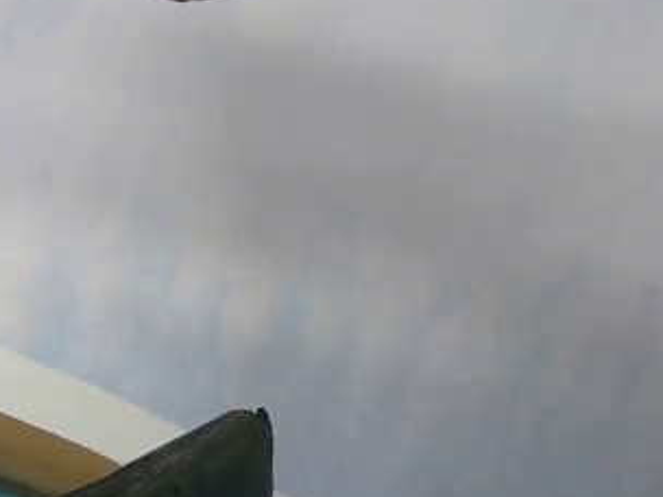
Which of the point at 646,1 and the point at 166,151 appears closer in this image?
the point at 646,1

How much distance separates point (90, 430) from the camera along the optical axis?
0.225m

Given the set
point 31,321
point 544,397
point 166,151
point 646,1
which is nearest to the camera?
point 646,1

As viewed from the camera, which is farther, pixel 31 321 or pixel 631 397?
pixel 31 321

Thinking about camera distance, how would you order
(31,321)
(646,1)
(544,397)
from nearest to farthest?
(646,1), (544,397), (31,321)

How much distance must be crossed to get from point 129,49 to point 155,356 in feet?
0.209

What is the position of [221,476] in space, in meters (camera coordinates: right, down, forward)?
(-0.014, 0.031, 0.134)

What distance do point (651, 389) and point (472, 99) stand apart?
6.5cm

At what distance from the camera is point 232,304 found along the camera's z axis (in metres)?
0.203

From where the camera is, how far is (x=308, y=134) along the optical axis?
0.619ft

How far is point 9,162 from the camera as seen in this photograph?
0.213 metres

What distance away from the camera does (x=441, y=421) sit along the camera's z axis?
7.45 inches

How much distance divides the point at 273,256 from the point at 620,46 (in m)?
0.080

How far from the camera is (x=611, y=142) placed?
168 millimetres

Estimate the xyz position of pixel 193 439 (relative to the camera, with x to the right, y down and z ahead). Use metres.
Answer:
(-0.018, 0.027, 0.136)

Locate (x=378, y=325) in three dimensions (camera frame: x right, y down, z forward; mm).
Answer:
(10, 15, 191)

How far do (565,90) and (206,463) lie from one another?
0.091 metres

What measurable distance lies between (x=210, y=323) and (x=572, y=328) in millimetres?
76

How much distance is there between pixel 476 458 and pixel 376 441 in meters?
0.021

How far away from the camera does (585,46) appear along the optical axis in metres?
0.165

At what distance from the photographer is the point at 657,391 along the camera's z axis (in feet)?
0.564

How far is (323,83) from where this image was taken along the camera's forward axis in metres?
0.185

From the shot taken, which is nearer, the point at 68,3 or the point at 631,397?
the point at 631,397
